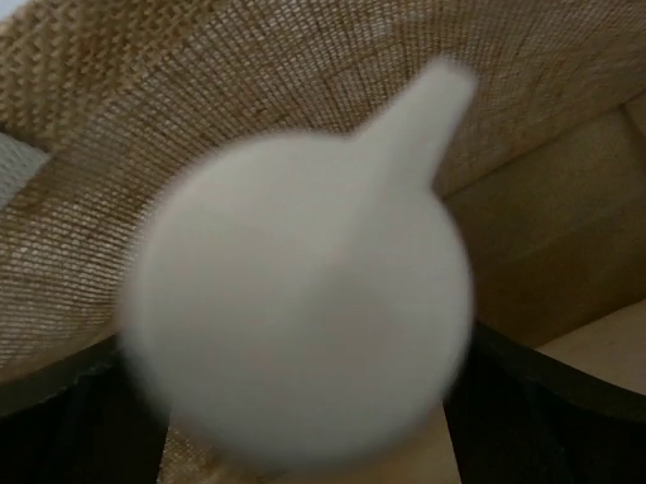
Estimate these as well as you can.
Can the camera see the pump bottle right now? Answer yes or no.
Yes
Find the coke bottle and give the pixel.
I'd need a view that shows the coke bottle, and this one doesn't.
